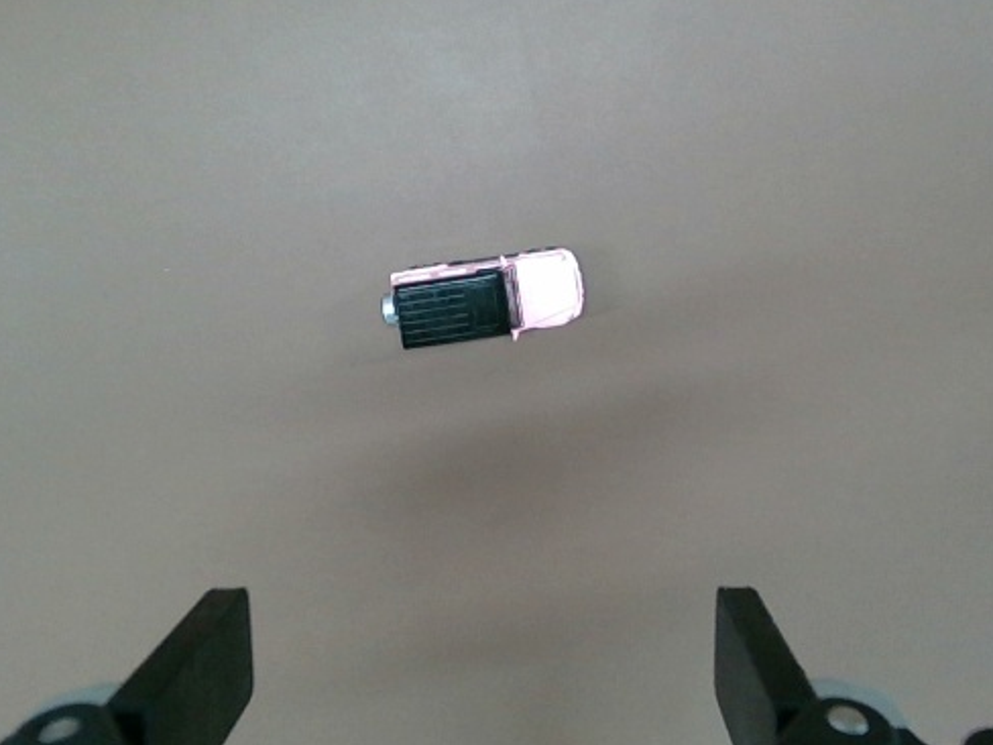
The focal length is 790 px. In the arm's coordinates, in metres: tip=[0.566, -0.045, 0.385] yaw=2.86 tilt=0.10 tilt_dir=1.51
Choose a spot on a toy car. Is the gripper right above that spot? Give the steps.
Toy car: at (513, 296)
Spot straight below the gripper: (507, 303)
Gap right in the picture ≈ 0.005 m
Gap up in the picture ≈ 0.002 m
Picture right, in the arm's axes = (cos(yaw), sin(yaw)) = (cos(2.86), sin(2.86)) = (-0.961, 0.278)
Picture up, in the arm's axes = (-sin(yaw), cos(yaw)) = (-0.278, -0.961)
Move = gap right × picture right + gap up × picture up = 0.005 × (-0.961, 0.278) + 0.002 × (-0.278, -0.961) = (-0.005, -0.001) m
Target = tip + move = (0.566, -0.045) + (-0.005, -0.001) = (0.561, -0.046) m
Length of the move = √((-0.005)² + (-0.001)²) = 0.005 m
Lined up (within 0.02 m)? 0.005 < 0.02, so yes
